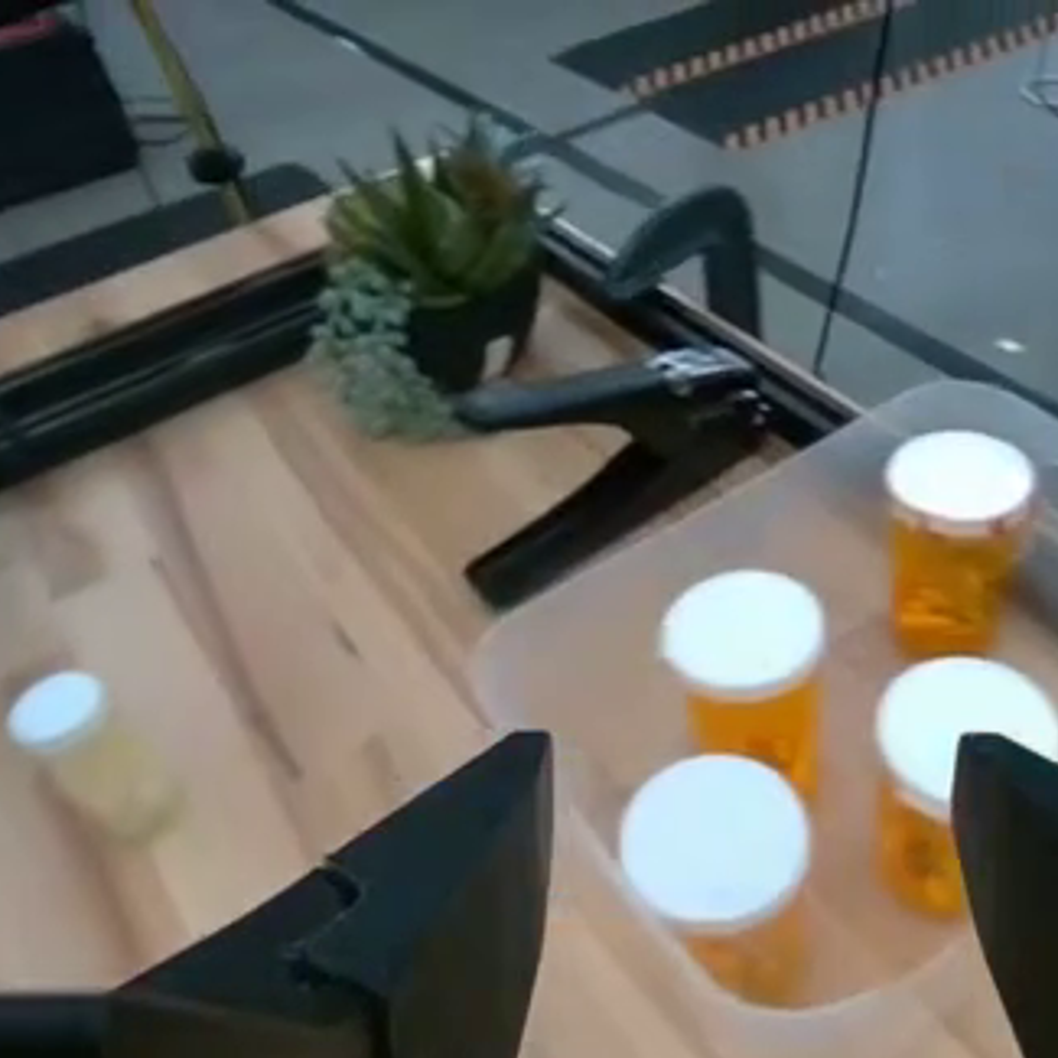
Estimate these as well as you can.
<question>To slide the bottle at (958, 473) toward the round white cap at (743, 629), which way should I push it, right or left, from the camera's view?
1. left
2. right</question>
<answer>1.</answer>
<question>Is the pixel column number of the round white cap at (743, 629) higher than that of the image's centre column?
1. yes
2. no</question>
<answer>1.</answer>
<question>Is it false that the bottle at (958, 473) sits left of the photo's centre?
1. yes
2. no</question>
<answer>1.</answer>
